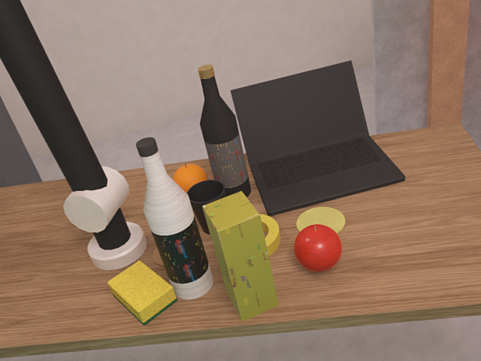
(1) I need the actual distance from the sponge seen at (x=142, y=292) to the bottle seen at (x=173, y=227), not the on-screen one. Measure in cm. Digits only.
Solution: 15.5
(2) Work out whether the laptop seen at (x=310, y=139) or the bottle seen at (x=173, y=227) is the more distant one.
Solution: laptop
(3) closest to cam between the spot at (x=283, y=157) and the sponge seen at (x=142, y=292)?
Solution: sponge seen at (x=142, y=292)
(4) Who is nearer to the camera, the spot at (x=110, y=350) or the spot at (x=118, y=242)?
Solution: spot at (x=118, y=242)
